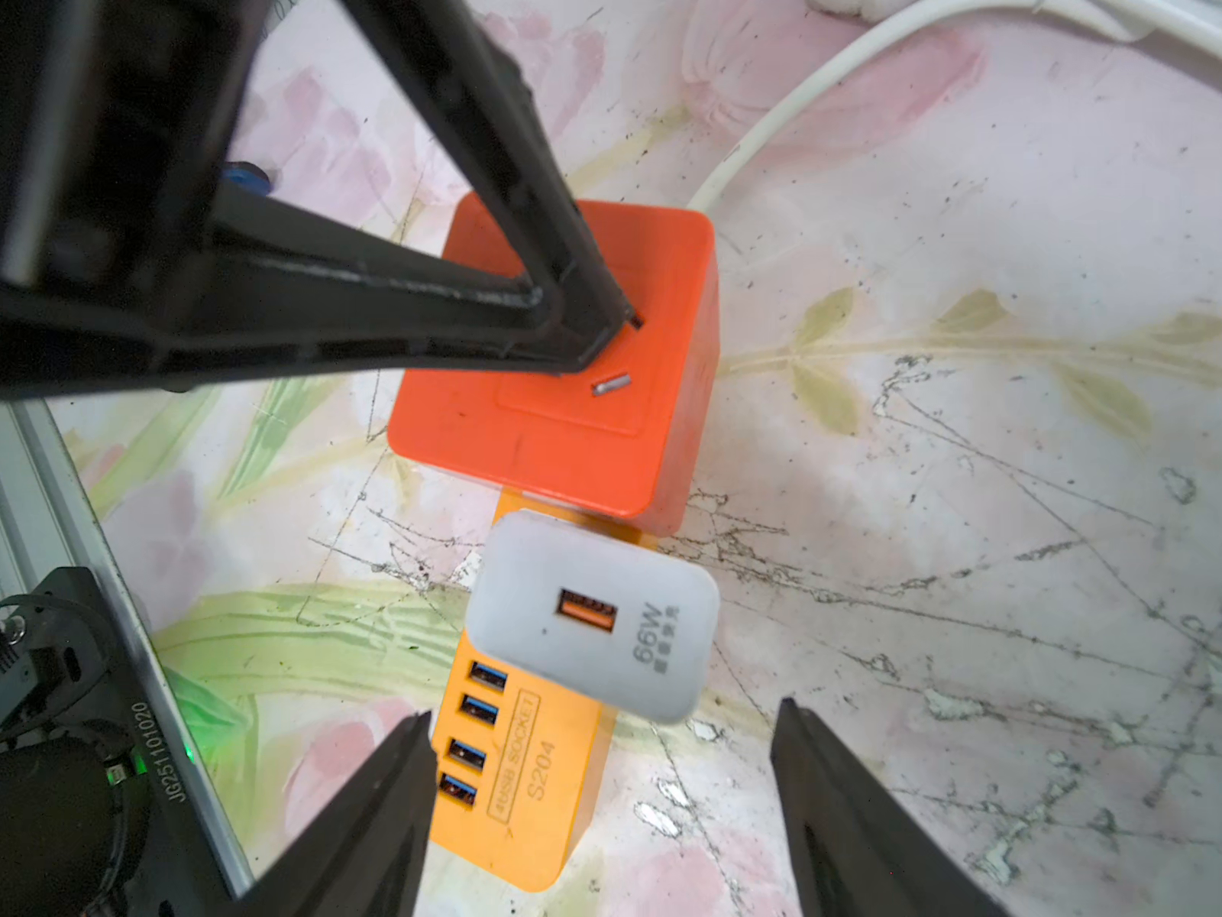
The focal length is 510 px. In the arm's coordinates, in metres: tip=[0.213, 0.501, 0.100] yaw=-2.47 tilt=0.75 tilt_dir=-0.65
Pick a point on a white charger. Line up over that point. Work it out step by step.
White charger: at (589, 609)
Where the gripper would land: (622, 720)
Offset right in the picture ≈ -0.007 m
Offset up in the picture ≈ 0.022 m
Picture right, in the arm's axes = (cos(yaw), sin(yaw)) = (cos(-2.47), sin(-2.47)) = (-0.783, -0.622)
Picture up, in the arm's axes = (-sin(yaw), cos(yaw)) = (0.622, -0.783)
Move = offset right · picture right + offset up · picture up = -0.007 · (-0.783, -0.622) + 0.022 · (0.622, -0.783) = (0.019, -0.013) m
Target = tip + move = (0.213, 0.501) + (0.019, -0.013) = (0.232, 0.488) m
Distance to move = √(0.019² + (-0.013)²) = 0.023 m
Already lined up (within 0.02 m)? 0.023 ≥ 0.02, so no
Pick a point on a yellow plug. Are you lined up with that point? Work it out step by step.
Yellow plug: at (524, 737)
Where the gripper would land: (622, 720)
Offset right in the picture ≈ -0.036 m
Offset up in the picture ≈ -0.013 m
Picture right, in the arm's axes = (cos(yaw), sin(yaw)) = (cos(-2.47), sin(-2.47)) = (-0.783, -0.622)
Picture up, in the arm's axes = (-sin(yaw), cos(yaw)) = (0.622, -0.783)
Move = offset right · picture right + offset up · picture up = -0.036 · (-0.783, -0.622) + (-0.013) · (0.622, -0.783) = (0.020, 0.033) m
Target = tip + move = (0.213, 0.501) + (0.020, 0.033) = (0.233, 0.534) m
Distance to move = √(0.020² + 0.033²) = 0.039 m
Lined up (within 0.02 m)? 0.039 ≥ 0.02, so no
